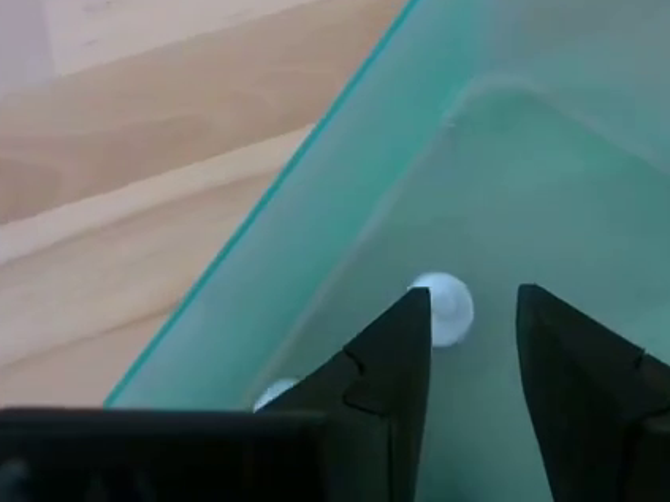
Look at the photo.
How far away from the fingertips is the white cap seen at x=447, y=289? 5.2 centimetres.
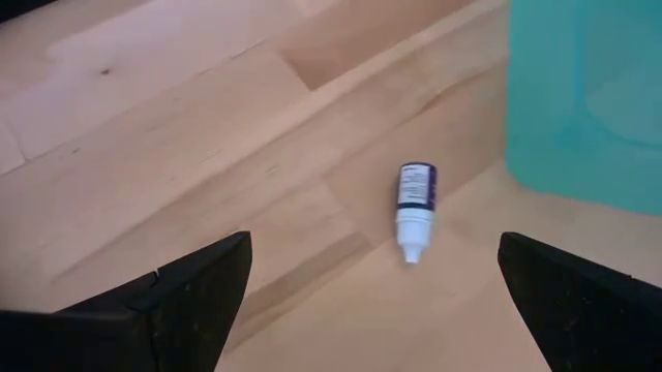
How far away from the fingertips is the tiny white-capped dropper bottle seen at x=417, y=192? 5.6 centimetres.
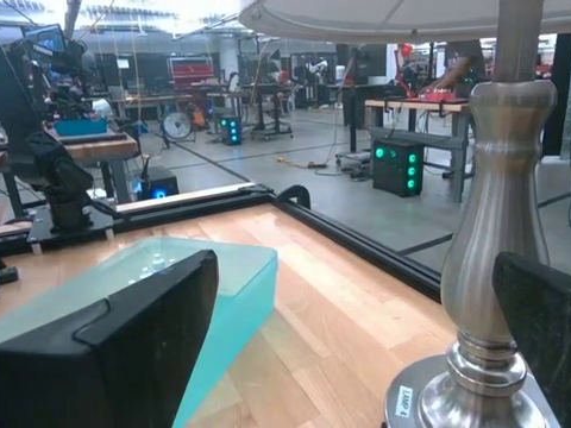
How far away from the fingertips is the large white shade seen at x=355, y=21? 22.0 centimetres.
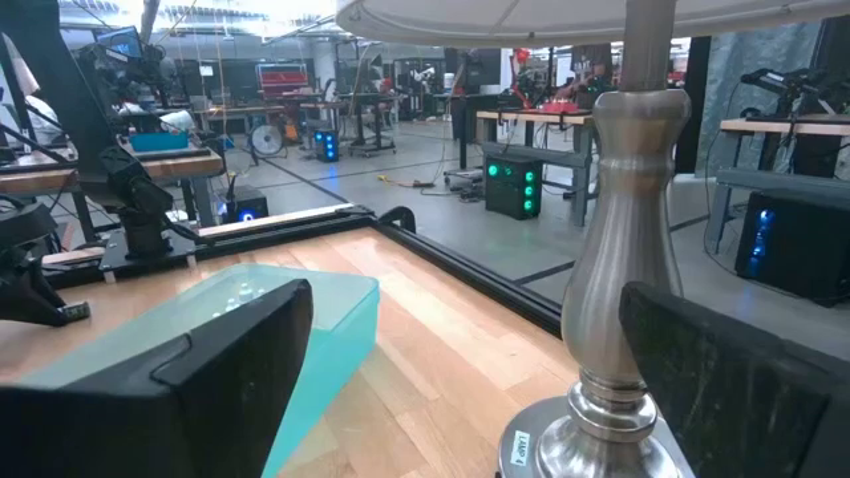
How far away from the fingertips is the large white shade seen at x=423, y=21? 19.4 centimetres.
